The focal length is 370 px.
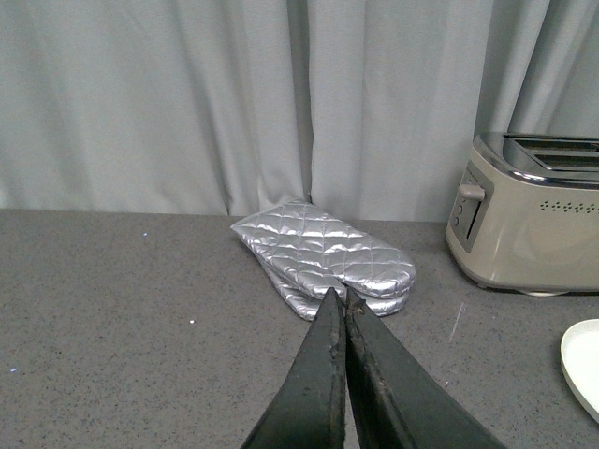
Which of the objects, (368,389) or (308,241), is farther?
(308,241)

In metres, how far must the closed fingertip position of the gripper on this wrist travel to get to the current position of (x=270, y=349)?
0.358

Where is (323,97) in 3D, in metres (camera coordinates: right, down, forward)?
(0.036, -0.195, 0.552)

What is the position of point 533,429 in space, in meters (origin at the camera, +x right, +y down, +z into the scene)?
(0.230, 0.197, 0.365)

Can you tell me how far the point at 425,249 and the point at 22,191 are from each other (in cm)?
71.3

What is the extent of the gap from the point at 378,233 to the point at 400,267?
166 mm

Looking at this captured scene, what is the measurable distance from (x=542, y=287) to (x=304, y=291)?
336 mm

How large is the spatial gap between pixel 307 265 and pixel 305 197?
0.188 meters

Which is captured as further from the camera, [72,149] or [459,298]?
[72,149]

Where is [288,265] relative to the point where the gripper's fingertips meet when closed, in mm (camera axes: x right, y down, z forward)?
(-24, 29, 400)

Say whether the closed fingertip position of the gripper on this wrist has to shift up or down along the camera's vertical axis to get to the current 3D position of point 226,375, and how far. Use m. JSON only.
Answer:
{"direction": "down", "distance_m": 0.139}

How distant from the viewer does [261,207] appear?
676 mm

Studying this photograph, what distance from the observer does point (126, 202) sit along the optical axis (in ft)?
2.209

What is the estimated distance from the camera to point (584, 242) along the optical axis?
1.533ft

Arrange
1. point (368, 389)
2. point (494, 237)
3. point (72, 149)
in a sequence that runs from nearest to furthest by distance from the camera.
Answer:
point (368, 389)
point (494, 237)
point (72, 149)

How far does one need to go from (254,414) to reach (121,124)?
485 mm

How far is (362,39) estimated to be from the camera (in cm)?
51.5

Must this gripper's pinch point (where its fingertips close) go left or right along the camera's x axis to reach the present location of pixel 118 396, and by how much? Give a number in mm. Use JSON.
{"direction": "left", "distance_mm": 194}

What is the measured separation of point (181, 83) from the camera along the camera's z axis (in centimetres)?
56.2

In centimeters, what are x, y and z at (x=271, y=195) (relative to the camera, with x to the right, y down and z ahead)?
(-4.8, -6.1, 65.8)

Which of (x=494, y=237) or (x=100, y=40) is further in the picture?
(x=100, y=40)

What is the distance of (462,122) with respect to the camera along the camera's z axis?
0.581 meters

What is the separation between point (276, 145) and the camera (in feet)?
1.979

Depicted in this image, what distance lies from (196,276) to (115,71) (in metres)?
0.329

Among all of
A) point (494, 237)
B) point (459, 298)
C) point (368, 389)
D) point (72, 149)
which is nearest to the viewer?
point (368, 389)

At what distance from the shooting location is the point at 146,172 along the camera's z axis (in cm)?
64.1

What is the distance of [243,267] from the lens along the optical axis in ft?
1.841
